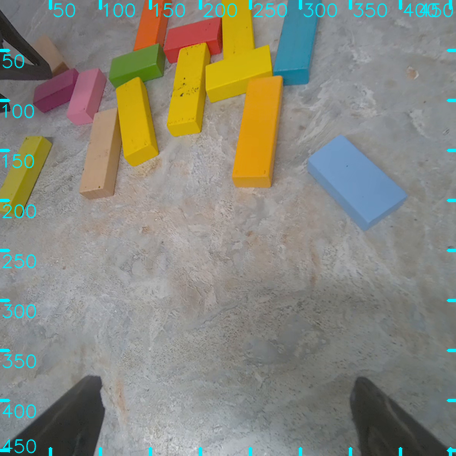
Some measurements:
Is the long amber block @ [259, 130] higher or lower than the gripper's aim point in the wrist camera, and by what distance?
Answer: 0.070 meters up
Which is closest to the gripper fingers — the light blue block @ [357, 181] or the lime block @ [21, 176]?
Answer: the light blue block
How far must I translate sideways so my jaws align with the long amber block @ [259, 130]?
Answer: 0.027 meters right
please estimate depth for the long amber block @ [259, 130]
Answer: 0.205 meters
